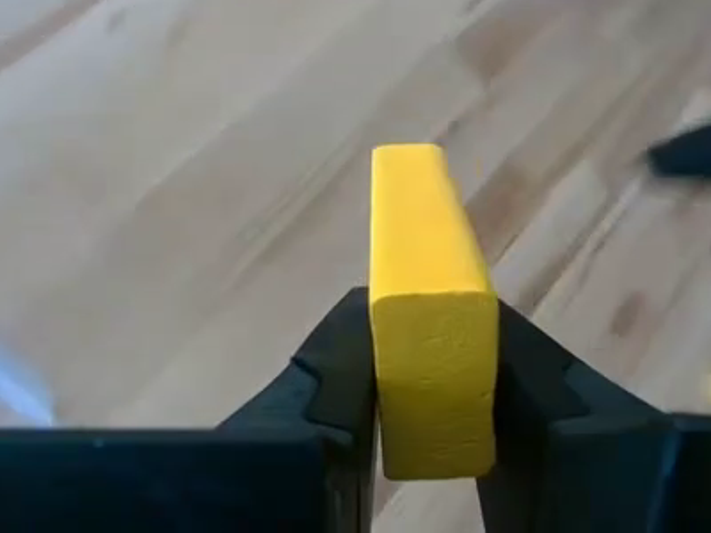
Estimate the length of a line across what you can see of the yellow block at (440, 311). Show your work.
Real span ≈ 1.6 cm
Edges: (370, 311), (496, 311)
Span in pixels = 496 - 370 = 126 px
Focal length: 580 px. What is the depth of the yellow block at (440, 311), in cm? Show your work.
Distance = focal length × real span / span in pixels = 580 × 1.6 / 126 = 7.4 cm
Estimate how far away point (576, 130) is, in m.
0.418
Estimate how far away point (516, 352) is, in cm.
7.9
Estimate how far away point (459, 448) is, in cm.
7.6
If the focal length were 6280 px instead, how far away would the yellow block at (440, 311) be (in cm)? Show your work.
Distance = focal length × real span / span in pixels = 6280 × 1.6 / 126 = 79.7 cm
